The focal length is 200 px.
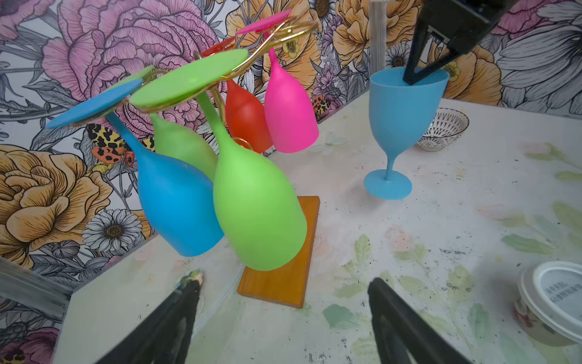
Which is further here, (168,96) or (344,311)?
(344,311)

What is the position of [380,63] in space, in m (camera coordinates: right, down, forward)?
(0.370, -0.398, 0.779)

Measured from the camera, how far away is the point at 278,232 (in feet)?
0.586

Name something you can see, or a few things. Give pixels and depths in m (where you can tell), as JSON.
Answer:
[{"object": "table", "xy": [441, 220], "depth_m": 0.361}, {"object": "lidded tub", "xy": [554, 299]}, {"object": "wine glass", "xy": [403, 107]}]

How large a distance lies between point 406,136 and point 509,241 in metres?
0.229

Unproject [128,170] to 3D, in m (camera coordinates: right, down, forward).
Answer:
(-0.389, -0.011, 0.516)

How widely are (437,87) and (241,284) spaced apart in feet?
1.324

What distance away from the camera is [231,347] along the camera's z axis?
325mm

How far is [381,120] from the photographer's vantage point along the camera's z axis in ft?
0.914

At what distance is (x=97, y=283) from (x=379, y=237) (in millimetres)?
676

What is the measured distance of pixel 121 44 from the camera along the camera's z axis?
0.423 m

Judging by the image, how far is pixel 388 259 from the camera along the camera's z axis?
0.344 metres

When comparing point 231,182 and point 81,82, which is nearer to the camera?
point 231,182

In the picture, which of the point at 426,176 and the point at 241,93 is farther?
the point at 426,176

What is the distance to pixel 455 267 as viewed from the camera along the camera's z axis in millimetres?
308

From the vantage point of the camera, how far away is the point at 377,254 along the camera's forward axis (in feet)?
1.164

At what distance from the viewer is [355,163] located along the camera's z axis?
20.91 inches

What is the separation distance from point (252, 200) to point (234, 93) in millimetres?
236
